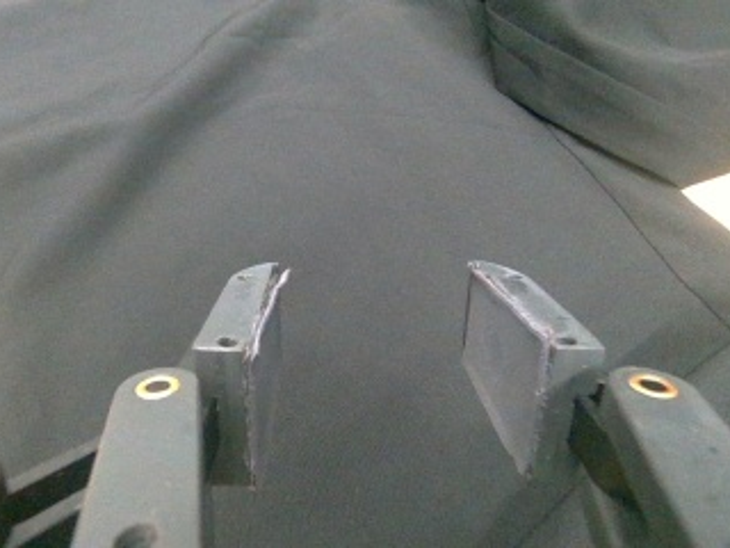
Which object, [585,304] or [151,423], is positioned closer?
[151,423]

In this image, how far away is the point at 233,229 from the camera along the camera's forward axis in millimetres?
191

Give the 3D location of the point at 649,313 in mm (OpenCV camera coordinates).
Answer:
(97, 14, 177)

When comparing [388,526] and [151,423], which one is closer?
[151,423]

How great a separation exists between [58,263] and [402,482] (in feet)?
0.48

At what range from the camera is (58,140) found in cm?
21.2

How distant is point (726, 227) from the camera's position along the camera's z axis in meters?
0.19

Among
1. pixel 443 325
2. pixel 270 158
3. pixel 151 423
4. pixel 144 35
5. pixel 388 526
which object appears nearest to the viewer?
pixel 151 423

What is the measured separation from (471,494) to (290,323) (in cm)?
7.7

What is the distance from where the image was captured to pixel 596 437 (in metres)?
0.07

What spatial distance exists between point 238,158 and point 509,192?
0.375 feet

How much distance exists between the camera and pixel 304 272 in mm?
182

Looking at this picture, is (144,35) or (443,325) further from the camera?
(144,35)

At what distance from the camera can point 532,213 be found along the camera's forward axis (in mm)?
200

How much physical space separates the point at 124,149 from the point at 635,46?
0.24 m

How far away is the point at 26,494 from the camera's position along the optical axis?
0.06 metres

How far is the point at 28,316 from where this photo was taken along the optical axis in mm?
166

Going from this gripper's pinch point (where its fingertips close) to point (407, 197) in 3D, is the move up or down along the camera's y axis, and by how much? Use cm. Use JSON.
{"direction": "up", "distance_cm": 3.8}

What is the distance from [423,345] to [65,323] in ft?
0.41

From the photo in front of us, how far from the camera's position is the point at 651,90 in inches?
8.93

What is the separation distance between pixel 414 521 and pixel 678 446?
9.6 cm

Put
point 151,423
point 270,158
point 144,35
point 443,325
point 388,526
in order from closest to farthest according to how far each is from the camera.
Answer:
point 151,423 → point 388,526 → point 443,325 → point 270,158 → point 144,35

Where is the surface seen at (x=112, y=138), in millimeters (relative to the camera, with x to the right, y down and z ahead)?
(-113, -61, 212)

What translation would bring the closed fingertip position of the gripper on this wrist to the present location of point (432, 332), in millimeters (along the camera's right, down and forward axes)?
(22, 12, 56)

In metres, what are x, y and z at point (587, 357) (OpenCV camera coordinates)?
(0.032, 0.012, 0.075)

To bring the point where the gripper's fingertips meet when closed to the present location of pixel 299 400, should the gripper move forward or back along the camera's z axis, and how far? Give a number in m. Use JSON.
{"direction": "forward", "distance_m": 0.042}

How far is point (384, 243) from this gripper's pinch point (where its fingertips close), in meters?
0.08
